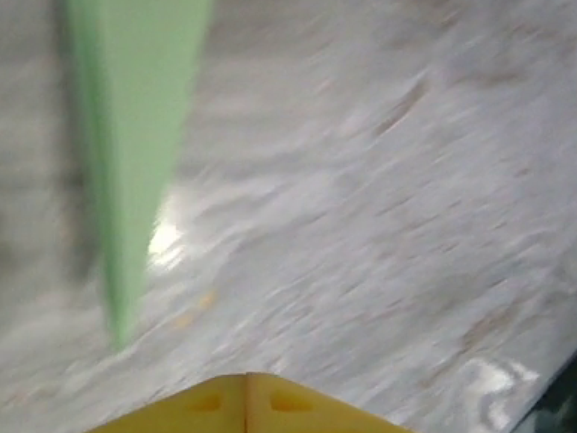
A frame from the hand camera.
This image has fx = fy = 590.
(1) Where along the depth axis is pixel (352, 194), counting from the camera? Give it in centimetres. Round it.
Solution: 16 centimeters
(2) When you look at this picture and think about how far things are from the camera, which would you say is nearer, pixel (509, 321) or pixel (555, 11)?
Solution: pixel (555, 11)
(3) In this image, is pixel (571, 26) over 9.6 centimeters away from the camera?
Solution: yep
(4) Pixel (543, 45) — depth? Give it in centimetres. Round it.
Solution: 21 centimeters
(5) farther from camera: pixel (431, 287) or pixel (471, 333)?
Solution: pixel (471, 333)
(6) Estimate how far pixel (571, 26) lies from pixel (555, 11) in the physical scene. Give it in centimetres. Round it.
Solution: 2 centimeters
